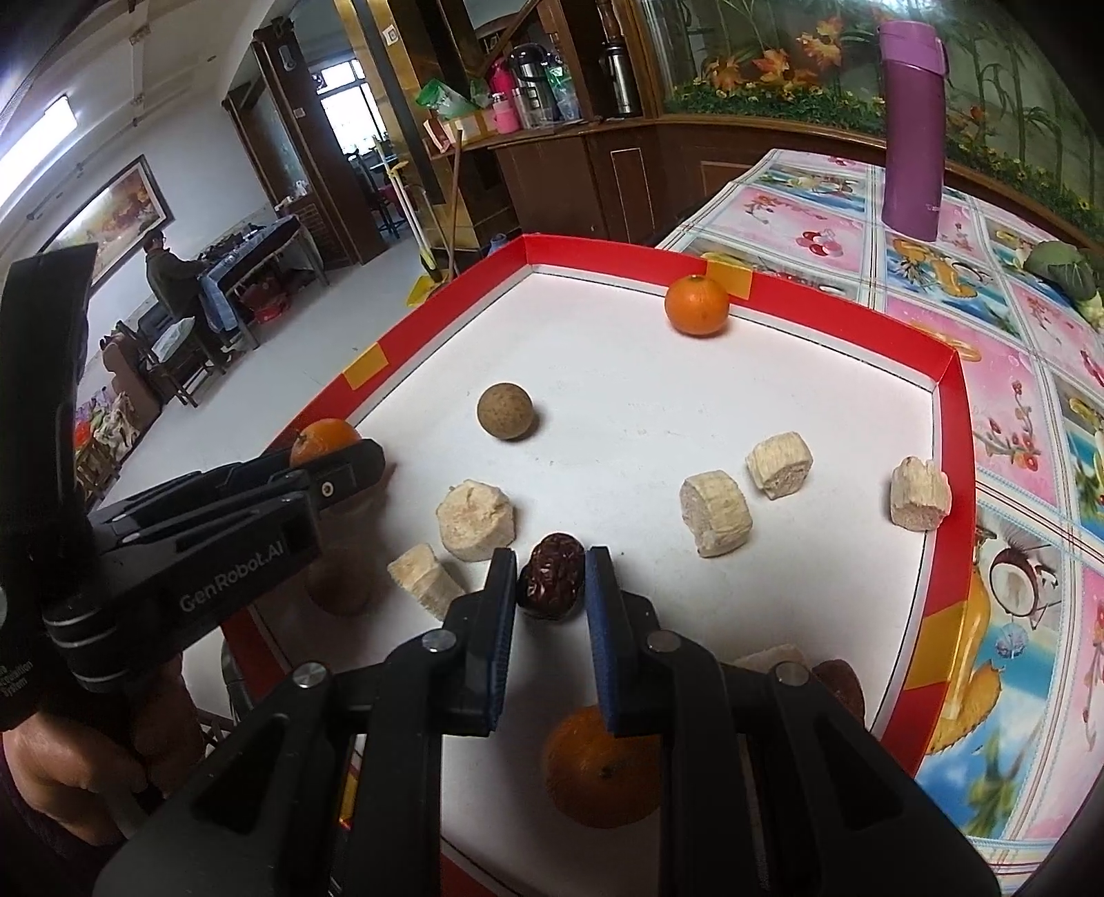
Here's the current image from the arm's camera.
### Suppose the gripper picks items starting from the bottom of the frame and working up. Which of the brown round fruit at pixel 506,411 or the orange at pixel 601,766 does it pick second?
The brown round fruit

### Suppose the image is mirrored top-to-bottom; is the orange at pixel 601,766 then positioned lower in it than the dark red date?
No

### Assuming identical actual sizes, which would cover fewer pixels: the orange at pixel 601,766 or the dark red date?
The dark red date

